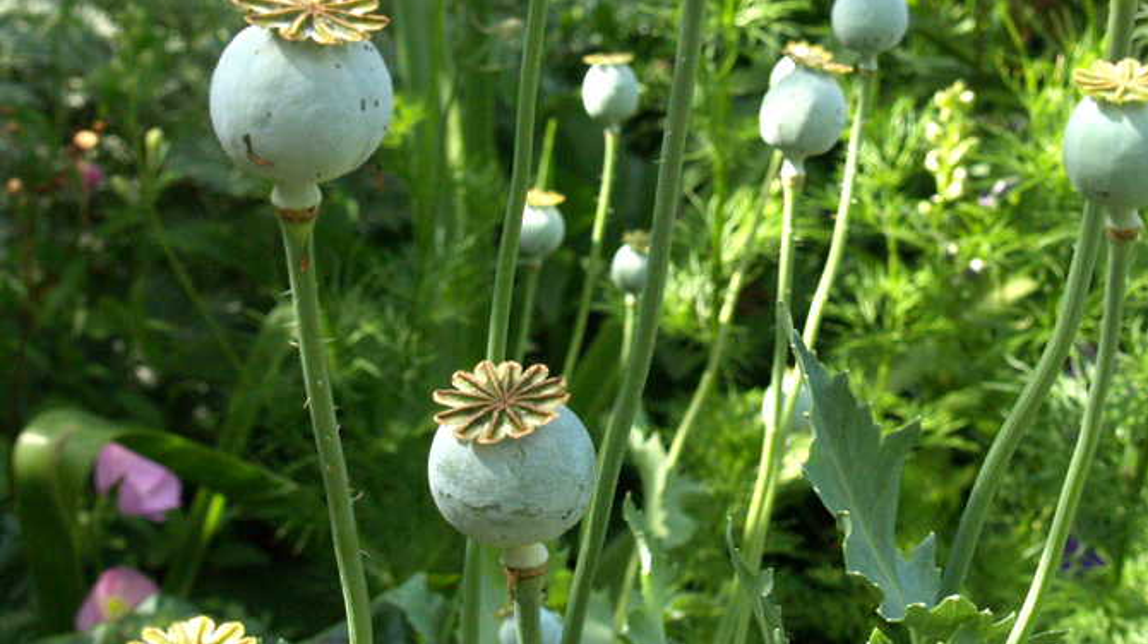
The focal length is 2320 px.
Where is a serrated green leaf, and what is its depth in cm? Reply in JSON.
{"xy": [864, 490], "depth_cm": 66.1}
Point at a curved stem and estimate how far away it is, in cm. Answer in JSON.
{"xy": [645, 327], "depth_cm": 58.7}
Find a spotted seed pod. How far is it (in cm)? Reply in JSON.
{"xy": [302, 84], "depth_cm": 52.7}
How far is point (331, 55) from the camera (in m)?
0.531
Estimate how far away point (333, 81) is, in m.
0.528
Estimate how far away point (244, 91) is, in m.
0.530
